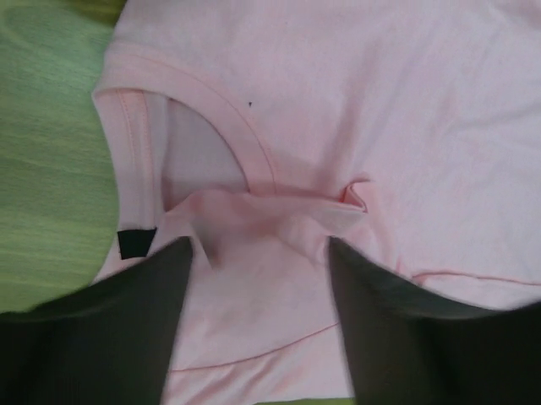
<question>how much further forward from the gripper tips to the pink cloth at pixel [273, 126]
(in centimetres)</question>
<answer>7.5cm</answer>
<question>Is the pink cloth left or right of the gripper, and by how much (centimetres)?</question>
<answer>right: 0.6cm</answer>
